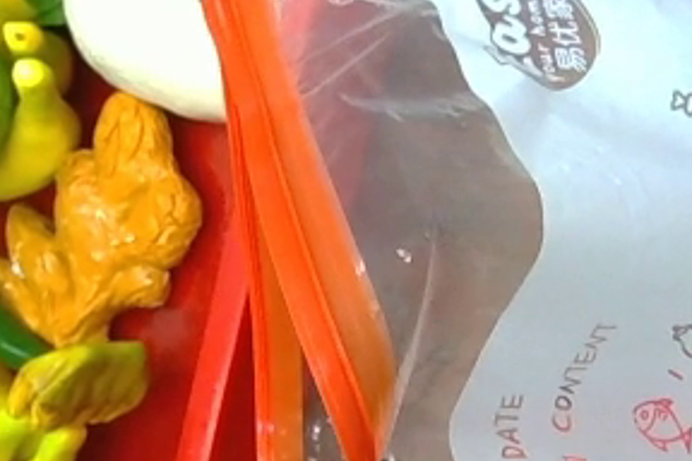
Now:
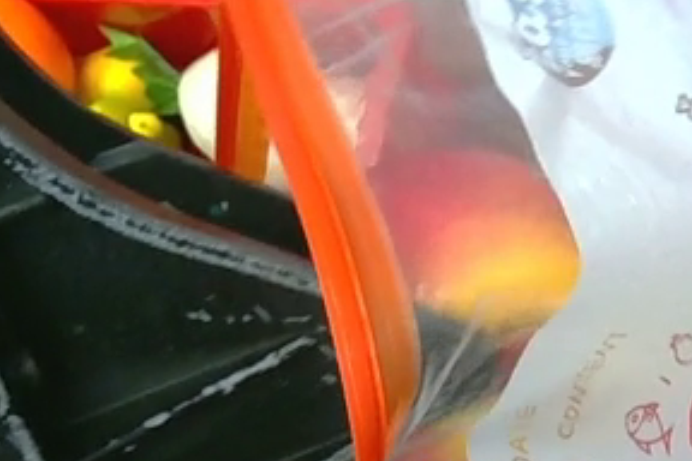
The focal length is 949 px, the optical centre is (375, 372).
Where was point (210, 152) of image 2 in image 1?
[104, 70]
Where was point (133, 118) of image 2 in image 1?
[8, 28]
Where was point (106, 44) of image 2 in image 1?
out of view
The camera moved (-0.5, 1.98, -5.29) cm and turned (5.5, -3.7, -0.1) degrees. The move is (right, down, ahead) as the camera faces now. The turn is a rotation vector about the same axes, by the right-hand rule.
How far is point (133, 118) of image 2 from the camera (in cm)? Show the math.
Same point in image 1: (8, 28)
Lens distortion: small
With the camera's turn undone = (8, 28) rotated by (-5.5, 3.7, 0.1) degrees = (87, 134)
Disparity in x = 87 - 133 = -46 px
Pixels from centre = 87 - 375 = -288 px
Depth = (focal length * move right - pixels from centre * move ahead) / disparity = (949 * (-0.5) - (-288) * (-5.29)) / (-46) = (-474.5 - 1523.52) / (-46) = -1998.02 / (-46) = 43.4 cm
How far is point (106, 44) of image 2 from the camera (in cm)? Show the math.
Same point in image 1: out of view, so can't triangulate
Depth ≈ 48.3 cm
